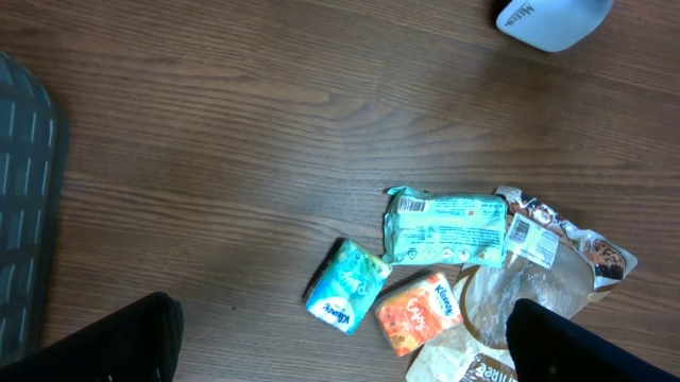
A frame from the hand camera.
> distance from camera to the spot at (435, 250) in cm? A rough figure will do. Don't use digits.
thirty-three centimetres
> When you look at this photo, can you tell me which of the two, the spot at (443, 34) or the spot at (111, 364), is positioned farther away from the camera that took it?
the spot at (443, 34)
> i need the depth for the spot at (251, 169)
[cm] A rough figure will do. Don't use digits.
thirty-three centimetres
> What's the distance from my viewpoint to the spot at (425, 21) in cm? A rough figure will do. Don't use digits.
thirty-six centimetres
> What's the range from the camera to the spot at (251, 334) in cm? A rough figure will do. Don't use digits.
thirty-two centimetres
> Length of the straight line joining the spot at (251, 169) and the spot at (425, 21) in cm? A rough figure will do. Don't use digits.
twenty-four centimetres
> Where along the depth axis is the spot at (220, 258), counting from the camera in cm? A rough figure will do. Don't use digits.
thirty-two centimetres
